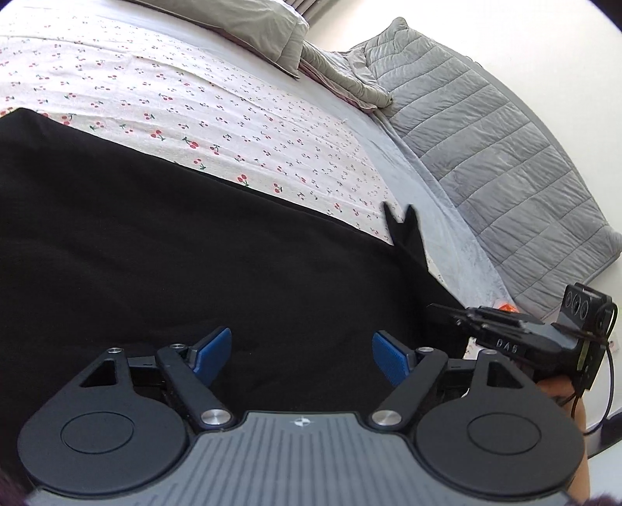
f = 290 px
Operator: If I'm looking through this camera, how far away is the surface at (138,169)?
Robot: about 6.9 in
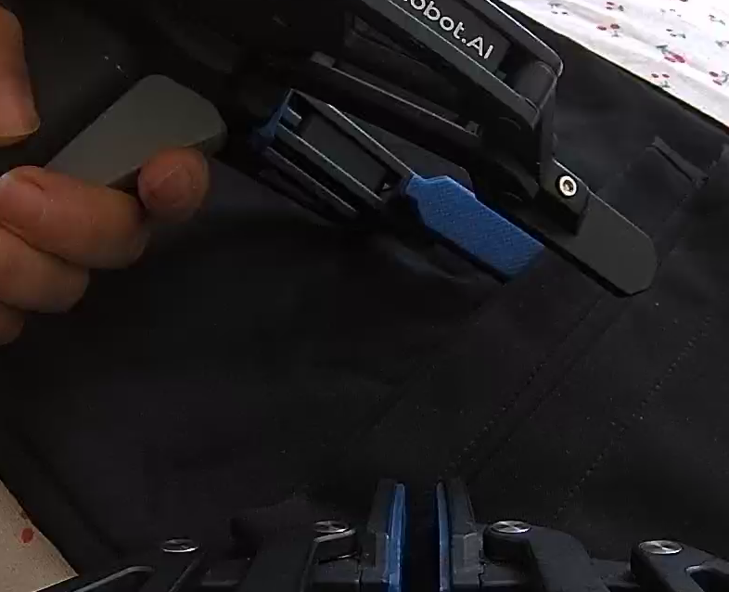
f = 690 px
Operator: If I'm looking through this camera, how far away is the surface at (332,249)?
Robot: about 8.6 in
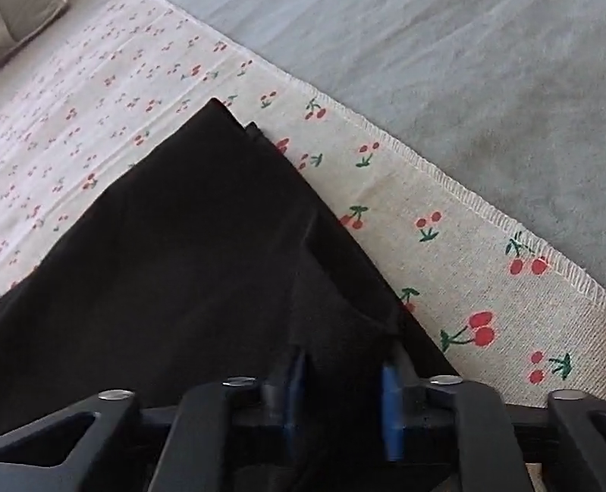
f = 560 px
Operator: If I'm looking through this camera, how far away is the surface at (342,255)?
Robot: about 7.4 in
